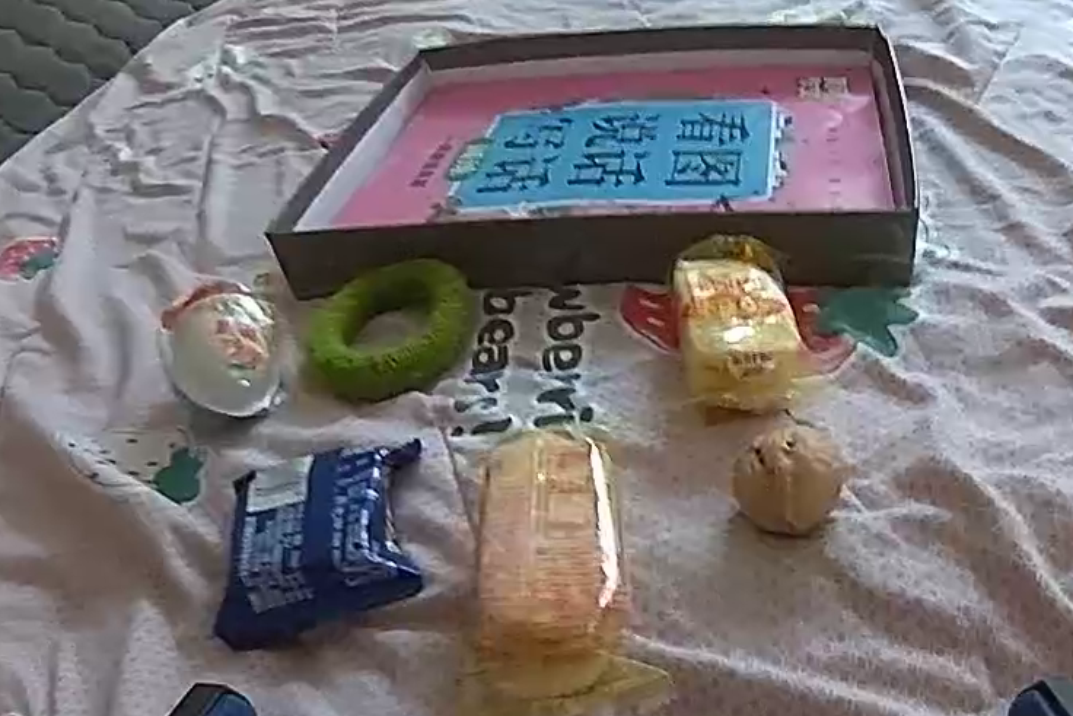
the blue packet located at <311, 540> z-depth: 0.266 m
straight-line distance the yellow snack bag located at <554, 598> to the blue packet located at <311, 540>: 0.094 m
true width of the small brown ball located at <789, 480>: 0.031 m
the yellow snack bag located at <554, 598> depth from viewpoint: 0.220 m
